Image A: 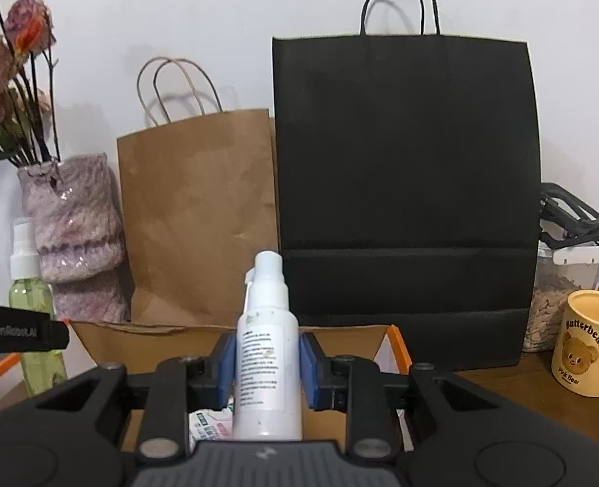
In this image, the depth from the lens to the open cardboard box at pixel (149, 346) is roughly 32.1 centimeters.
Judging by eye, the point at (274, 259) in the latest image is 17.4 centimeters from the camera.
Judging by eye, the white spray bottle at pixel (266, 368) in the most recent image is 12.2 centimeters from the camera.
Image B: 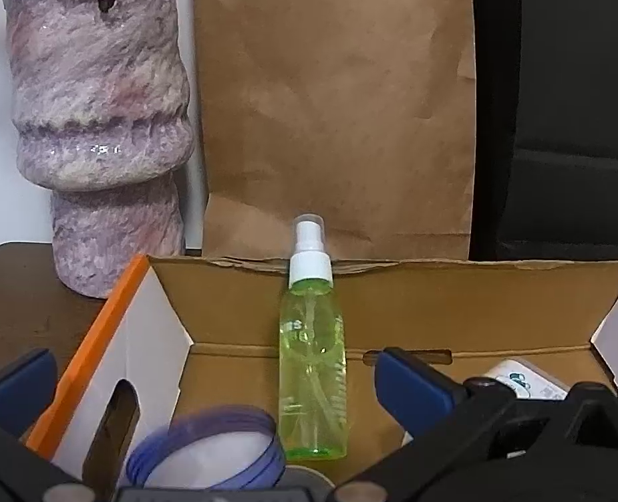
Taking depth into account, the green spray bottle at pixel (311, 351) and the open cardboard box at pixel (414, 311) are 9.2 centimeters apart.
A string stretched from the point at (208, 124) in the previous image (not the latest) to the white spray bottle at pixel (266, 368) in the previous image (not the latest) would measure 31.4 centimeters.
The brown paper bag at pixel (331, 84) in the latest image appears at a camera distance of 33.1 centimeters.
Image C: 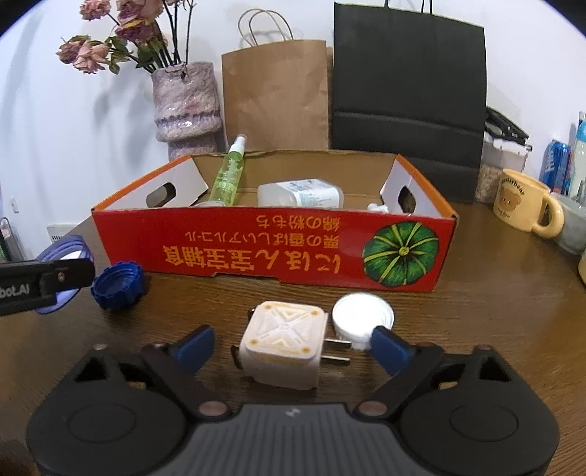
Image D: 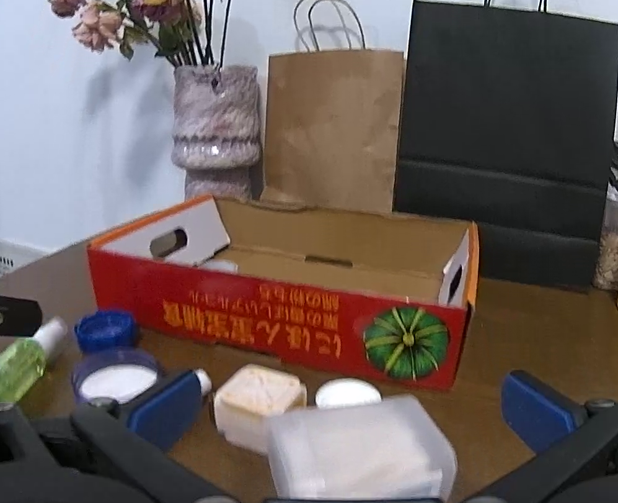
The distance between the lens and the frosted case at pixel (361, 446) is 19.9 centimeters.
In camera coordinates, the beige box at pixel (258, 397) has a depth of 25.4 centimeters.
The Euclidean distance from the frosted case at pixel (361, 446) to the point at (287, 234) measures 38.7 centimeters.
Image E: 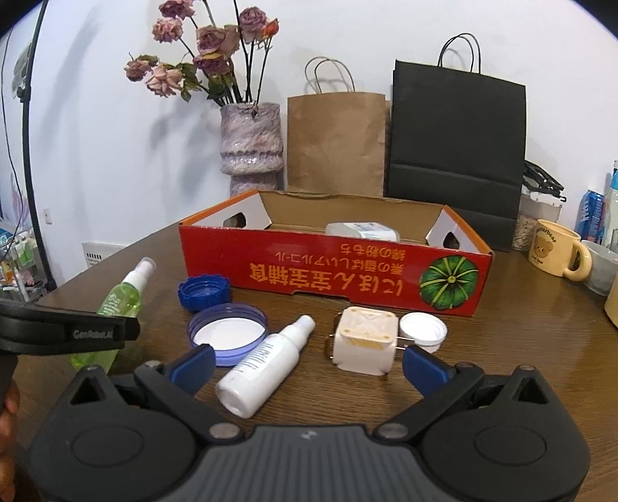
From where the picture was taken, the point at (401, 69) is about 38.4 centimeters away.
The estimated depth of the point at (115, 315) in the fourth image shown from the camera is 36.9 centimeters.
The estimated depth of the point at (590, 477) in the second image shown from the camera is 6.2 centimeters.
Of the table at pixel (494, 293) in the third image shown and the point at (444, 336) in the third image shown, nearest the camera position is the point at (444, 336) in the third image shown.
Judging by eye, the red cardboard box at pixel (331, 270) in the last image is 27.4 centimeters from the camera.
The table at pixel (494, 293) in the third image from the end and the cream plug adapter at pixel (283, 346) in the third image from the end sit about 20.8 centimeters from each other.
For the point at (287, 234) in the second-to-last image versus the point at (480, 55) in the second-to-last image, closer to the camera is the point at (480, 55) in the second-to-last image.
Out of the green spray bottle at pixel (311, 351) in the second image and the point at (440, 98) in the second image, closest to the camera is the green spray bottle at pixel (311, 351) in the second image.
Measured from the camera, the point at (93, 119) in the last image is 69.0 centimeters away.
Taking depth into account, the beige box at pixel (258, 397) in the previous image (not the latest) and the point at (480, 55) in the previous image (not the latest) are 43.8 centimeters apart.
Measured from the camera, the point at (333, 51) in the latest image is 47.4 centimeters away.
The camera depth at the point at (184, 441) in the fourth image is 25.8 centimeters.
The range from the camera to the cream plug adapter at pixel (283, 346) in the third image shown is 13.5 centimeters.
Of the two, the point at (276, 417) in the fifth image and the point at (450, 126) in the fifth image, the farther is the point at (450, 126) in the fifth image.
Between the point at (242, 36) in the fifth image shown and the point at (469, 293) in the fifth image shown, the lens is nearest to the point at (469, 293) in the fifth image shown.
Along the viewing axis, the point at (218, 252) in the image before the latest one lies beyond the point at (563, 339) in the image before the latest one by 20.3 centimeters.
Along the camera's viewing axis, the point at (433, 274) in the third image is 19.9 centimeters out.
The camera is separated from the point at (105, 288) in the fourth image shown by 39.0 centimeters.
